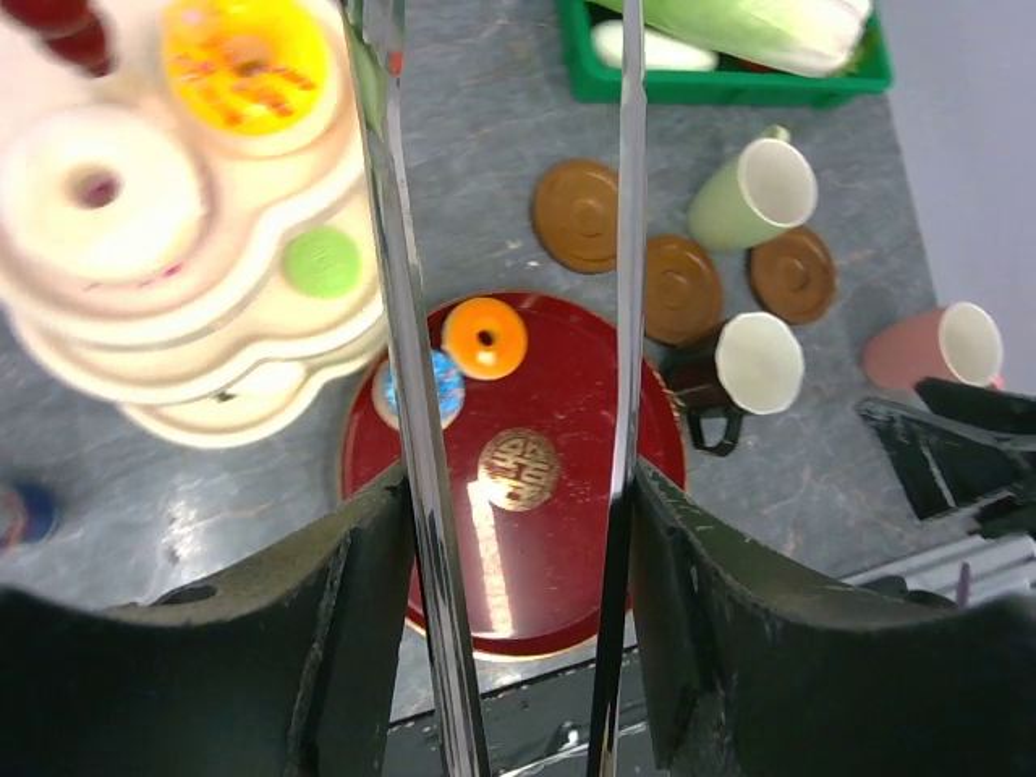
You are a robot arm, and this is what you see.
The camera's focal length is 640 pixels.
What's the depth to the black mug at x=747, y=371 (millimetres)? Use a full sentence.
From the lens, the black mug at x=747, y=371 is about 505 mm away.
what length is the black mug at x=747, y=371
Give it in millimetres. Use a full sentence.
The object referred to as the black mug at x=747, y=371 is roughly 108 mm long.
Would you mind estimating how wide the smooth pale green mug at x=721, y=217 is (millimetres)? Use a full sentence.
The smooth pale green mug at x=721, y=217 is approximately 81 mm in width.
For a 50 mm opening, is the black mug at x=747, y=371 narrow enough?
no
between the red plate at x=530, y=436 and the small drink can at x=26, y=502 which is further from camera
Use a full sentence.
Between the red plate at x=530, y=436 and the small drink can at x=26, y=502, the one lying at greater depth is the red plate.
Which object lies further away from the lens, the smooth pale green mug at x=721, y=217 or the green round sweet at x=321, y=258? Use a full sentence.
Between the green round sweet at x=321, y=258 and the smooth pale green mug at x=721, y=217, the one that lies farther from the camera is the smooth pale green mug.
